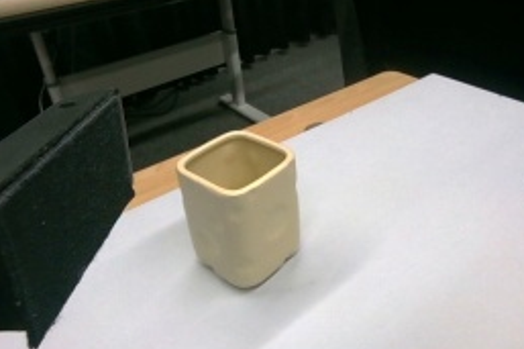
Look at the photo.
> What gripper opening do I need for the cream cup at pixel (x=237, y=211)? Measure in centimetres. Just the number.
9.5
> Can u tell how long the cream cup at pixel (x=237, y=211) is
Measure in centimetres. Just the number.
13.8
